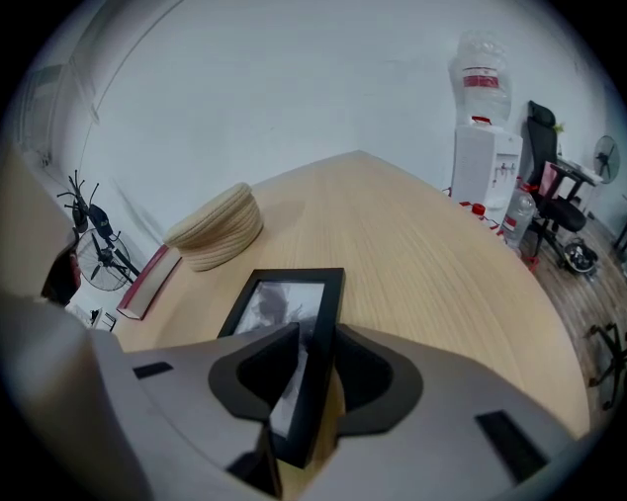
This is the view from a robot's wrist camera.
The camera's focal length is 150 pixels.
> distance camera pixel (x=433, y=299)
Approx. 10.1 centimetres
> How far does pixel (x=203, y=338) lie from the point of view of this shot?
Approx. 14.6 centimetres
> Distance of pixel (x=423, y=142) from the lens?
Approx. 58.5 centimetres
> If you stretched a string from pixel (x=203, y=338) straight to pixel (x=322, y=189), how long would it be?
Approx. 37.5 centimetres
